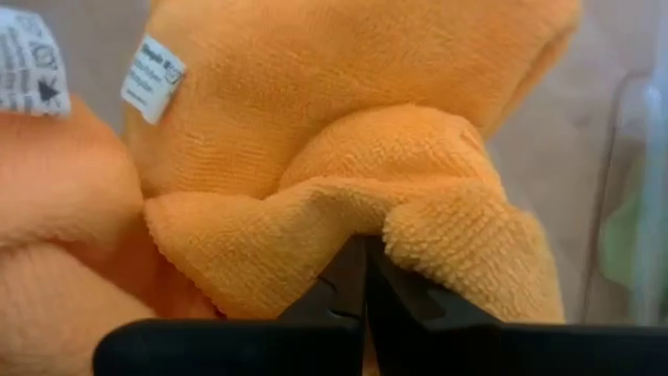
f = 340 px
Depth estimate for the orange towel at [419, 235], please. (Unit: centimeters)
7.5 cm

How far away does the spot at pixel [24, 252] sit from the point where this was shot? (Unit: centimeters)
9.1 cm

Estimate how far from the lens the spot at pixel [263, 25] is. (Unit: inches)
4.5 in

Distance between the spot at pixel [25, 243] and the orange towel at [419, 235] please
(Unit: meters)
0.105 m

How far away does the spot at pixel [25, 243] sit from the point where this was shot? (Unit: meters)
0.091 m

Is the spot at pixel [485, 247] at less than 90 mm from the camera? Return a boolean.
True

